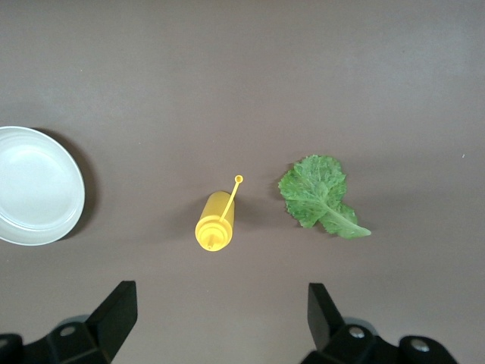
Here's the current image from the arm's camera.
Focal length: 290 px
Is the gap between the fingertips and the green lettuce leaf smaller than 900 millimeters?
yes
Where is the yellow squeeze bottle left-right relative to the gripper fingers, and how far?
Around 22 millimeters left.
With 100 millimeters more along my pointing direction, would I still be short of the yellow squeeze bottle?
yes
